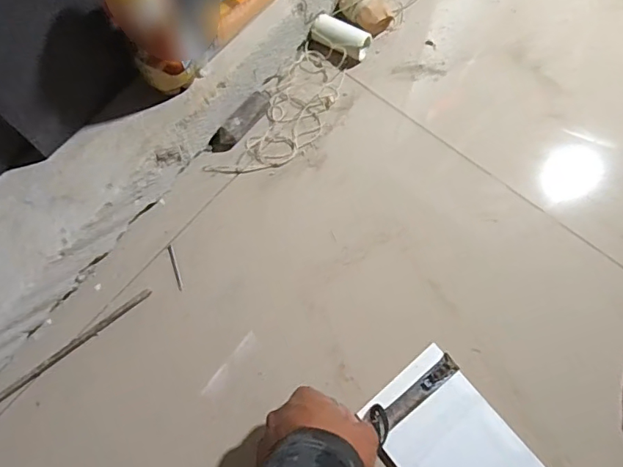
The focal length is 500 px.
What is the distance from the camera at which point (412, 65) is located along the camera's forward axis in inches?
22.54

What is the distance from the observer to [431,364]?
0.47 m

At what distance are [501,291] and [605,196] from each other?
155 mm

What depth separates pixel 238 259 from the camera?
1.680ft

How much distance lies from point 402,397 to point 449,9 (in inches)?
17.87

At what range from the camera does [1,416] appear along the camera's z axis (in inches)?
18.56

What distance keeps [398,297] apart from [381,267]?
3.4 cm

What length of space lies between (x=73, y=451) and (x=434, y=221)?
1.327ft

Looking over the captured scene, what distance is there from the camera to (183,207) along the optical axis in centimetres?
53.0

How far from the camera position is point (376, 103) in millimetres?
563

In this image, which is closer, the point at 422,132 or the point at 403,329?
the point at 403,329

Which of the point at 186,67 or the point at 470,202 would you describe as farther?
the point at 470,202

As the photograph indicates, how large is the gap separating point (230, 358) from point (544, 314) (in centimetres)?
31.1

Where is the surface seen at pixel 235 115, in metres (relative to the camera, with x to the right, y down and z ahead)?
(-0.081, -0.128, 0.532)

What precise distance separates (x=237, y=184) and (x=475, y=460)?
13.66 inches

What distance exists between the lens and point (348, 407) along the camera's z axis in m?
0.47

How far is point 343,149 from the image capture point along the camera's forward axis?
0.55 metres

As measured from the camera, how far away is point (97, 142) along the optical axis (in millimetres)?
467

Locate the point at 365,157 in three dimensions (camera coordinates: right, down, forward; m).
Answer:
(0.059, -0.084, 0.544)

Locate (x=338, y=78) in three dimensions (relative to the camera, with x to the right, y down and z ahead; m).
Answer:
(0.032, -0.183, 0.572)
